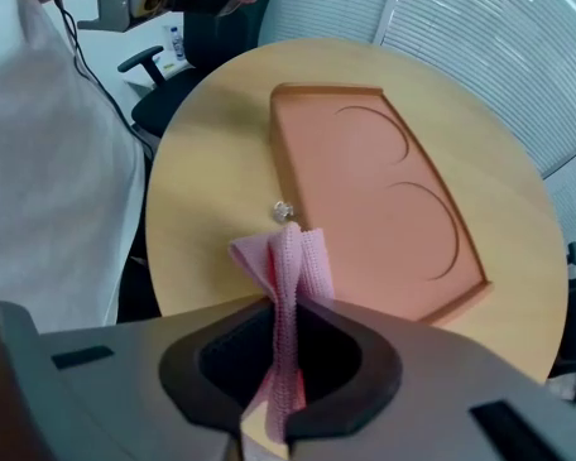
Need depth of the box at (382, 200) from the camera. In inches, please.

5.8

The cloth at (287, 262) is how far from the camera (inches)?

3.5

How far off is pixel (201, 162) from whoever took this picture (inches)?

8.9

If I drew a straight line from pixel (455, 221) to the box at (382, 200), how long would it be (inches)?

3.1

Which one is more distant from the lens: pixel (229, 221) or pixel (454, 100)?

pixel (454, 100)

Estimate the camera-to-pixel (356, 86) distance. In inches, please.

7.1

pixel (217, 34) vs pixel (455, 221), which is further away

pixel (217, 34)

